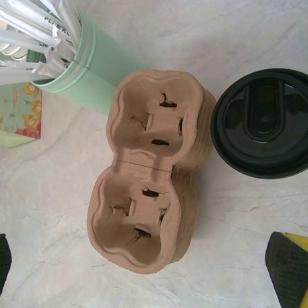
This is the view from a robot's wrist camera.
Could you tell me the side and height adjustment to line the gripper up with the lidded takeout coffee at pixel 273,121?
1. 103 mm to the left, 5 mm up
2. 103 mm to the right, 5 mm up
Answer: 2
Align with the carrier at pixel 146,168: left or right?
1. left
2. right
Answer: 2
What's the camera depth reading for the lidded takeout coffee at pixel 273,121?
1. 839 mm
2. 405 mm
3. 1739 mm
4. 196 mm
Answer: 4
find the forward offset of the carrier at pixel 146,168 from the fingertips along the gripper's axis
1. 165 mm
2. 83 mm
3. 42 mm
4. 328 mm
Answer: 1
